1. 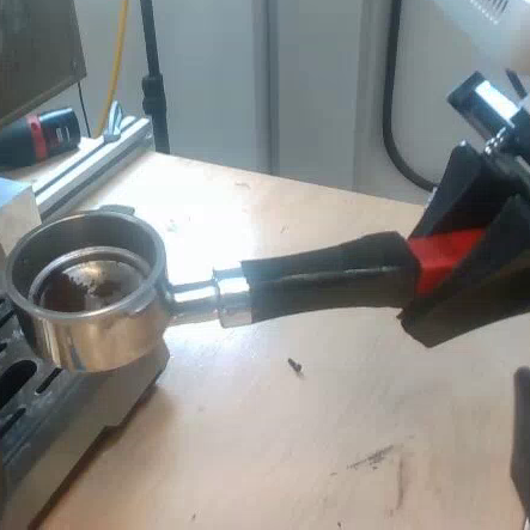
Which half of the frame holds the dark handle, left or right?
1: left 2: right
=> 2
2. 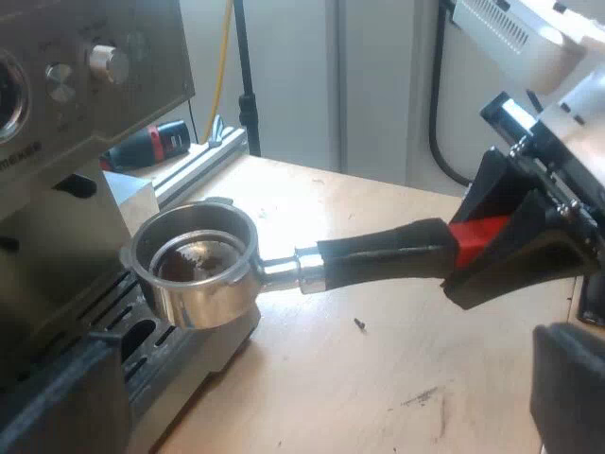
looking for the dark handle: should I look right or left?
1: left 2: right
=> 2
